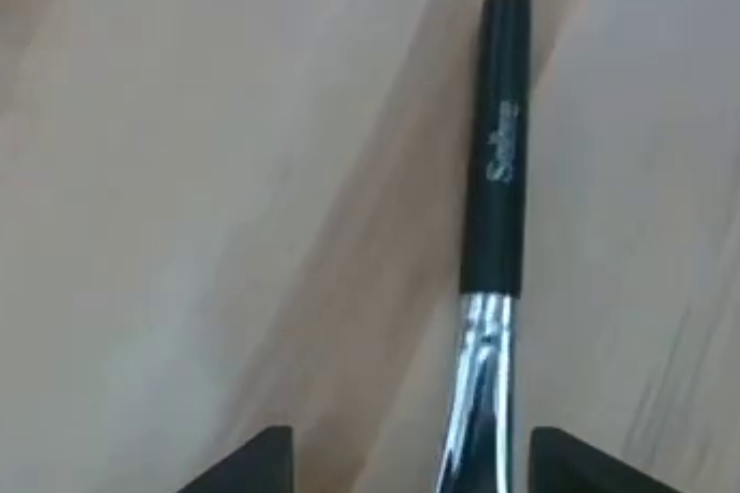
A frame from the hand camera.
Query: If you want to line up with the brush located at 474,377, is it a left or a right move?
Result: right
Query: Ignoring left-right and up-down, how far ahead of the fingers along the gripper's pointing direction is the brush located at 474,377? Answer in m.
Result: ~0.03 m
